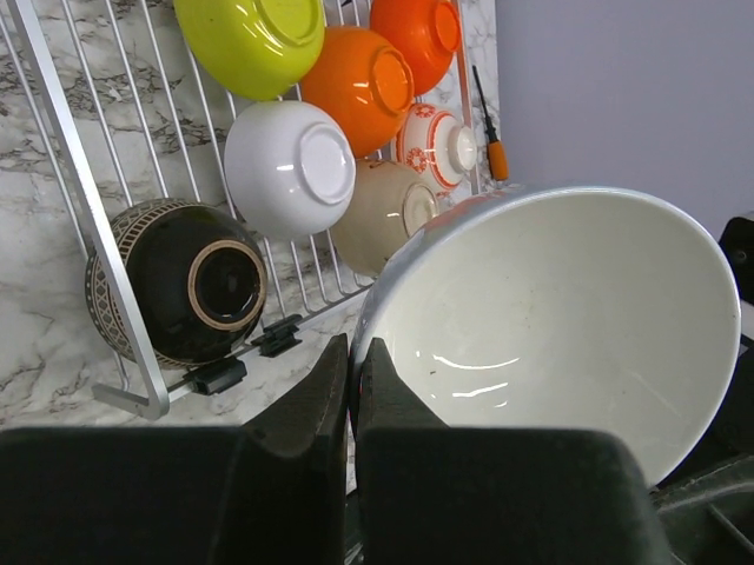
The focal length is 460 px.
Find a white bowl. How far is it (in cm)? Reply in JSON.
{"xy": [289, 158], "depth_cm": 32.1}
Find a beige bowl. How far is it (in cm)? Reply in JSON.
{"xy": [394, 203], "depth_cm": 40.3}
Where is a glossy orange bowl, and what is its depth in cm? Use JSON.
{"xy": [359, 81], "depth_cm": 37.8}
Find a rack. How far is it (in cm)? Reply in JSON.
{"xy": [312, 285], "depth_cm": 47.0}
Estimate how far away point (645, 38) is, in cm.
67.6
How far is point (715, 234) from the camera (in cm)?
66.0
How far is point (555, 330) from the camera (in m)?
0.182
